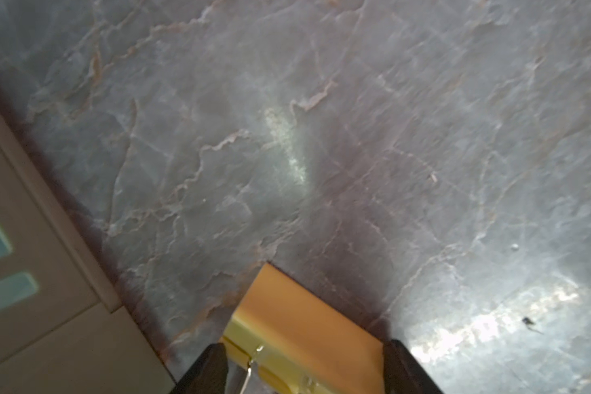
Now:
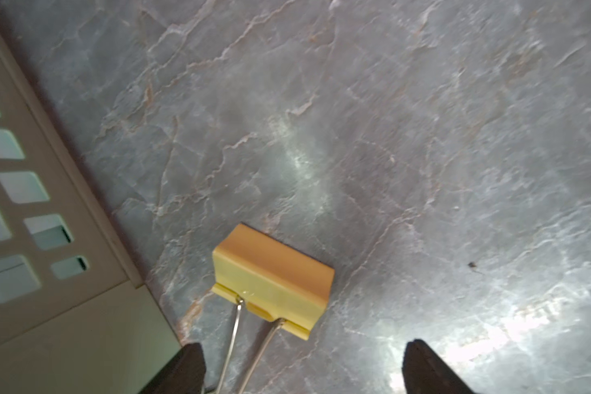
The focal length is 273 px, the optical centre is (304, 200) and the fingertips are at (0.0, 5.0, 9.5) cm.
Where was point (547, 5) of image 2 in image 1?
out of view
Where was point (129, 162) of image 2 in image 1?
[69, 161]
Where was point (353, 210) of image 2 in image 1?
[377, 242]
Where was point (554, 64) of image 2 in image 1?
out of view
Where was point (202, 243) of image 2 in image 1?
[170, 276]
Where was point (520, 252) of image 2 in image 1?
out of view
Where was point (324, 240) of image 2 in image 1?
[334, 280]
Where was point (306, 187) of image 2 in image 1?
[314, 209]
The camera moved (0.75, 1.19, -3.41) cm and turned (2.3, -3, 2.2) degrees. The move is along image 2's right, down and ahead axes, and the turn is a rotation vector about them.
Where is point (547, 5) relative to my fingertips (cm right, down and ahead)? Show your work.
Match in image 1: out of view, so can't triangulate
Estimated depth ≈ 10.6 cm
Right of the camera ≈ 9.5 cm
Down from the camera ≈ -7.1 cm
From the fingertips = (right, down, depth) − fingertips = (9.5, -7.1, 10.6) − (0.0, 5.0, 9.5) = (9.5, -12.1, 1.1) cm
Is that point where the fingertips would close? no
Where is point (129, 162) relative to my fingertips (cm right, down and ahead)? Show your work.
Match in image 1: (69, 161)
Lens distortion: small
With the camera's turn undone = (69, 161) rotated by (-2.3, 3, -2.2) degrees = (93, 182)
Parallax in x = 93 − 129 = -36 px
Pixels from centre = 93 − 304 = -211 px
Depth = (focal length × move right − pixels from centre × move ahead) ÷ parallax = (273 × 0.75 − (-211) × (-3.41)) ÷ (-36) = (204.75 − 719.51) ÷ (-36) = -514.76 ÷ (-36) = 14.3 cm
Right of the camera ≈ -9.1 cm
Down from the camera ≈ -1.8 cm
From the fingertips = (right, down, depth) − fingertips = (-9.1, -1.8, 14.3) − (0.0, 5.0, 9.5) = (-9.1, -6.8, 4.8) cm
Is that point where the fingertips would close? no
